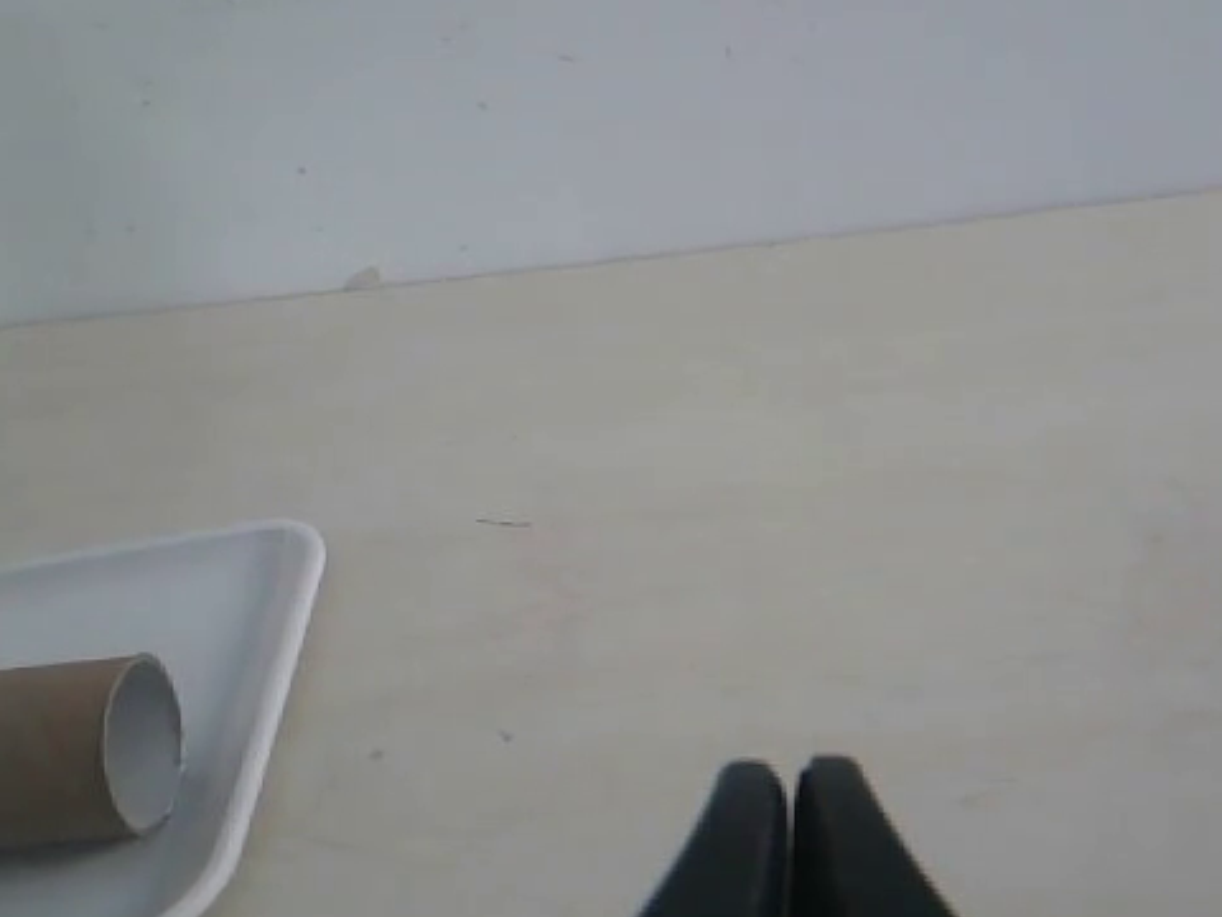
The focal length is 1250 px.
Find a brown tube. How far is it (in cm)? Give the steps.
Pixel: (85, 739)
Edges: (73, 664), (90, 839)
Size in pixels = sqrt((90 - 73)**2 + (839 - 664)**2) = 176 px
Actual size ~ 4.7 cm
Distance from the camera = focal length * actual size / size in pixels = 1250 * 4.7 / 176 = 33.4 cm
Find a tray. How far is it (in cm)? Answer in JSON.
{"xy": [217, 599], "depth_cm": 45.1}
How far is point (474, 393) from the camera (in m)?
0.566
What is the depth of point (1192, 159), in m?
0.651
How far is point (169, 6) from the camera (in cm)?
59.3
